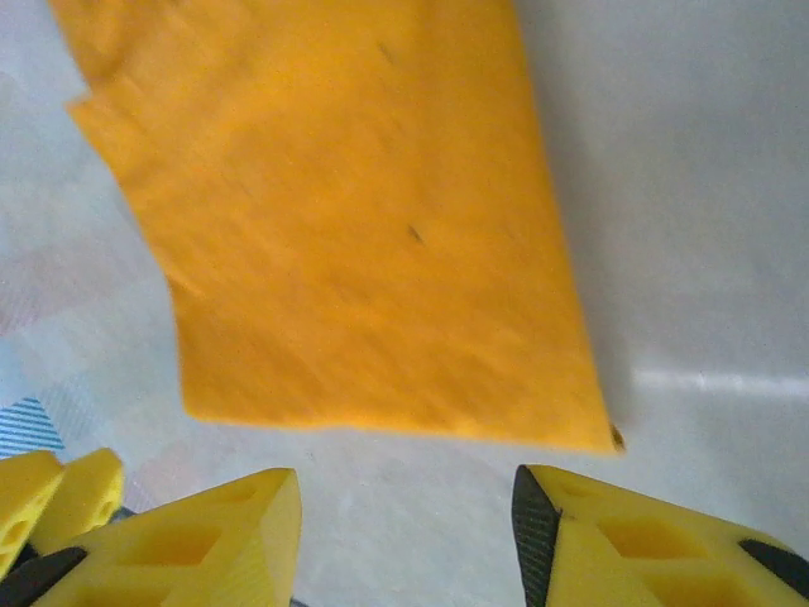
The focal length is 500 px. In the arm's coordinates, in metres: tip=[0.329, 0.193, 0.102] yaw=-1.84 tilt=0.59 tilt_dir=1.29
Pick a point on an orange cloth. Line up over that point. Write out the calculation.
Orange cloth: pixel (330, 165)
Spot straight below the gripper: (557, 311)
Offset right in the picture ~ -0.090 m
Offset up in the picture ~ 0.038 m
Picture right, in the arm's axes = (cos(yaw), sin(yaw)) = (cos(-1.84), sin(-1.84)) = (-0.266, -0.964)
Picture up, in the arm's axes = (-sin(yaw), cos(yaw)) = (0.964, -0.266)
Move = offset right * picture right + offset up * picture up = -0.090 * (-0.266, -0.964) + 0.038 * (0.964, -0.266) = (0.061, 0.077) m
New position = tip + move = (0.329, 0.193) + (0.061, 0.077) = (0.390, 0.270) m
Length of the move = sqrt(0.061**2 + 0.077**2) = 0.098 m
Lined up before the move (within 0.02 m)? 0.098 >= 0.02, so no
